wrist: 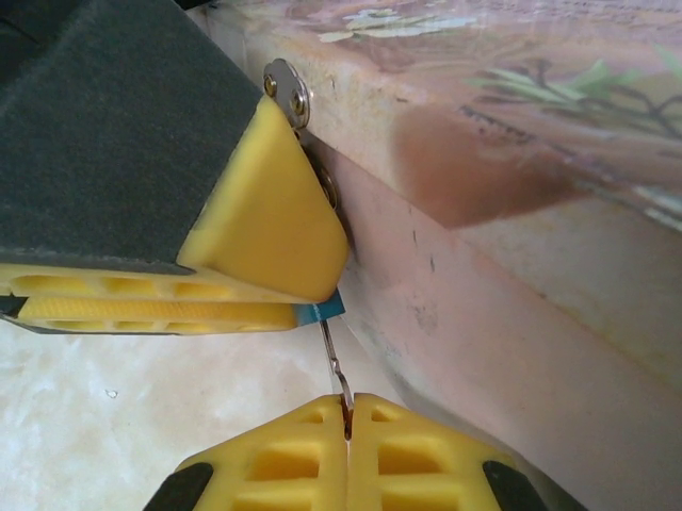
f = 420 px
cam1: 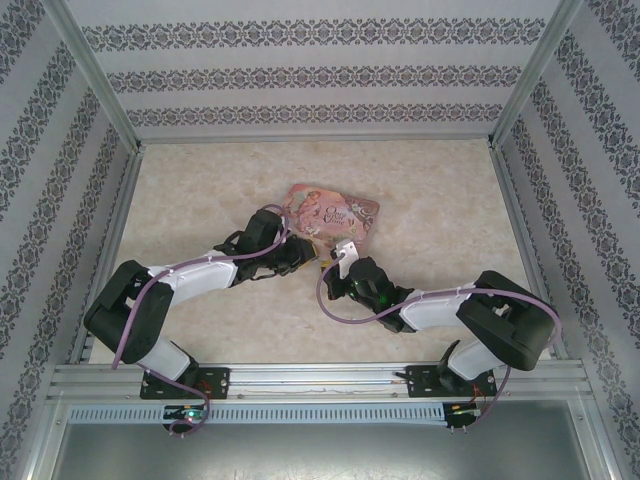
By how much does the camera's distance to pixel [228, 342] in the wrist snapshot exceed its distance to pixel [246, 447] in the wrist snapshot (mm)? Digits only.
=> 131
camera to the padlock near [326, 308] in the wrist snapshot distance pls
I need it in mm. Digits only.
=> 97
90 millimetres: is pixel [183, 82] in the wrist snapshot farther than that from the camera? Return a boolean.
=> False
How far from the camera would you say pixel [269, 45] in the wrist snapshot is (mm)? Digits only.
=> 96
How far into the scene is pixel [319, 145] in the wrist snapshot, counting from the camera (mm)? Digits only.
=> 92
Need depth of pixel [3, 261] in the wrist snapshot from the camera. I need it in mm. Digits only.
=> 53
